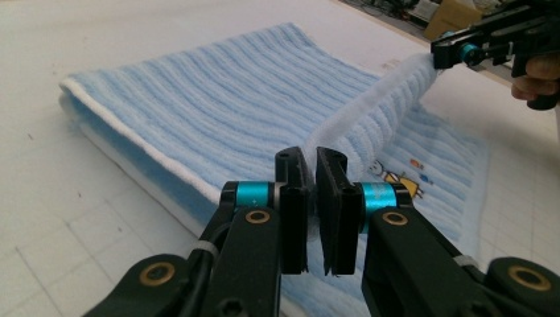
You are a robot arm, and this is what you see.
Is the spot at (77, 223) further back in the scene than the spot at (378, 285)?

Yes.

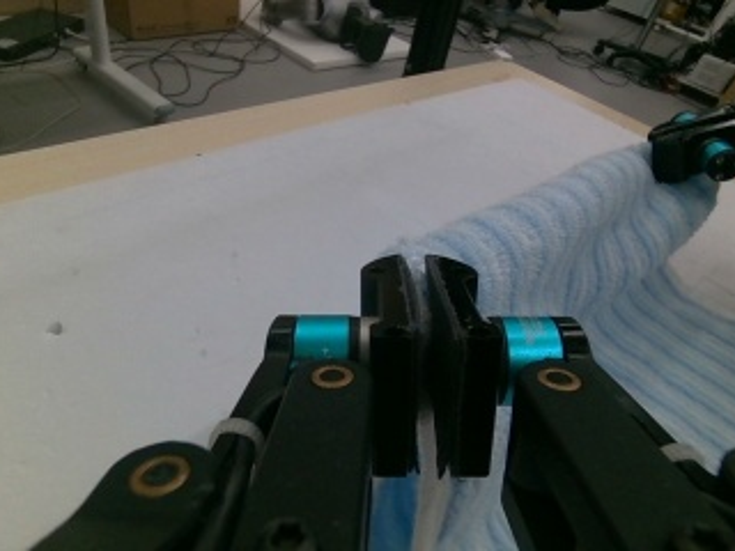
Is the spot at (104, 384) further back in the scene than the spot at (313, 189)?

No.

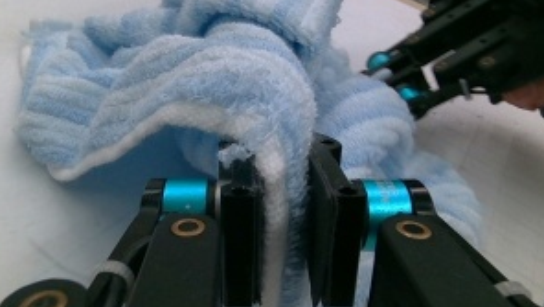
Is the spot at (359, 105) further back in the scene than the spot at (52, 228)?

Yes.

